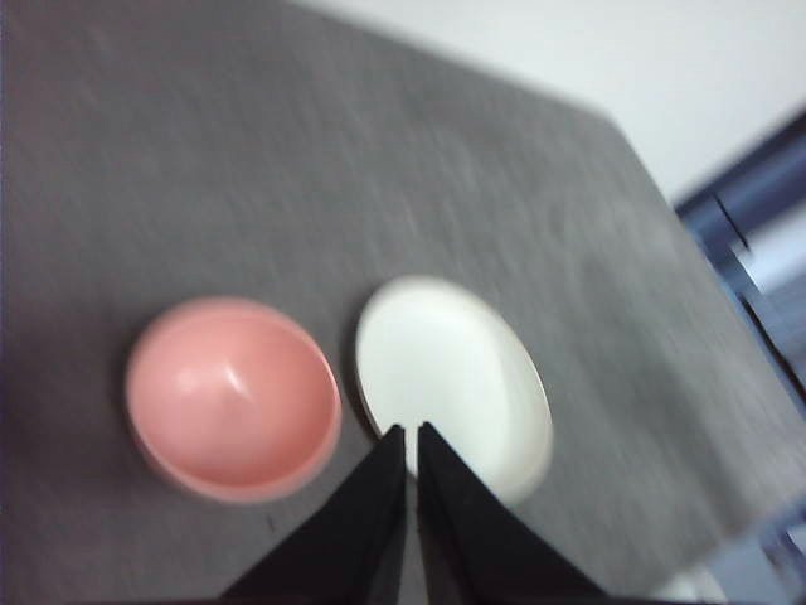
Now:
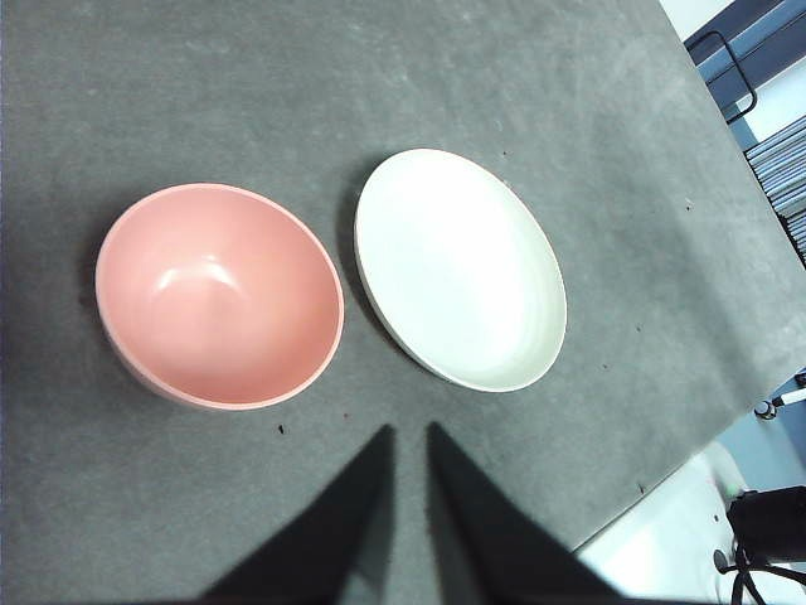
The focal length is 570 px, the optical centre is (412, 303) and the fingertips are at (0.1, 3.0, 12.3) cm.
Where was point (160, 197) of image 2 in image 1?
[192, 315]
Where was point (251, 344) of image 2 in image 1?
[254, 441]
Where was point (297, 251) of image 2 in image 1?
[302, 364]
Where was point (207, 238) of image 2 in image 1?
[225, 352]
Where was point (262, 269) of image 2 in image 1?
[271, 378]
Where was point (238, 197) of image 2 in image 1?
[257, 317]
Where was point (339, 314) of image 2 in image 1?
[335, 420]
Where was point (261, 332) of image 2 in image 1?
[264, 431]
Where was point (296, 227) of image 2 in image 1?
[303, 344]
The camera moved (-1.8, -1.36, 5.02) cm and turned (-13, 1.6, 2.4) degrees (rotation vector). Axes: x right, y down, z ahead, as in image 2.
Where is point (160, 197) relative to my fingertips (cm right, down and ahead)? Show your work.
Match in image 1: (192, 315)
Lens distortion: small
Corrected for the turn = (192, 315) rotated by (13, -1.6, -2.4) degrees = (167, 193)
Parallax in x = 167 - 160 = 7 px, too small to triangulate
Estimated depth ~ 28.7 cm
Right of the camera = (x - centre x) * depth / focal length = (160 - 412) * 28.7 / 570 = -12.7 cm
Down from the camera = (y - centre y) * depth / focal length = (197 - 303) * 28.7 / 570 = -5.3 cm
From the fingertips = (right, down, depth) - fingertips = (-12.7, -5.3, 28.7) - (0.1, 3.0, 12.3) = (-12.8, -8.3, 16.4) cm
Between the fingers? no
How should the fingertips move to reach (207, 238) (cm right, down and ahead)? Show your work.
Match in image 1: (225, 352)
Lens distortion: small, but the parallax is too slight for a reliable depth
Estimated depth ~ 32.6 cm
Right of the camera = (x - centre x) * depth / focal length = (207 - 412) * 32.6 / 570 = -11.7 cm
Down from the camera = (y - centre y) * depth / focal length = (238 - 303) * 32.6 / 570 = -3.7 cm
From the fingertips = (right, down, depth) - fingertips = (-11.7, -3.7, 32.6) - (0.1, 3.0, 12.3) = (-11.8, -6.7, 20.3) cm
Between the fingers? no
